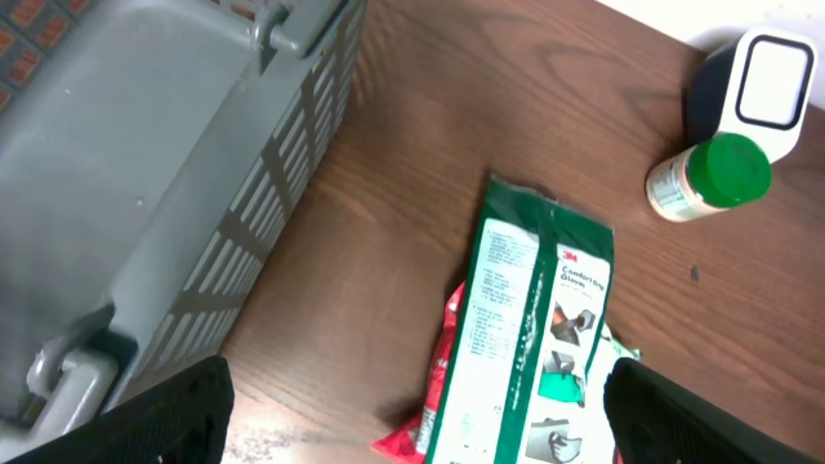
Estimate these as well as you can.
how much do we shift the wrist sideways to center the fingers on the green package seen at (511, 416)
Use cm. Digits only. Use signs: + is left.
-7.7
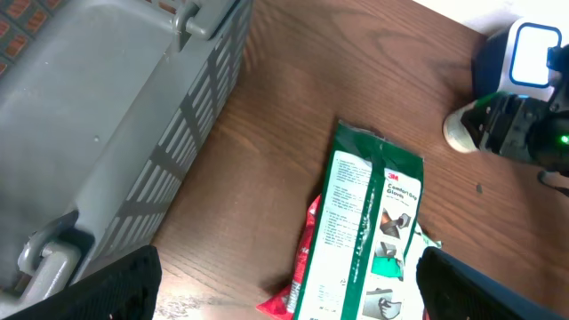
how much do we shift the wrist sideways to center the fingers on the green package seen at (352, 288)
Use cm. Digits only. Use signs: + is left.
-7.6
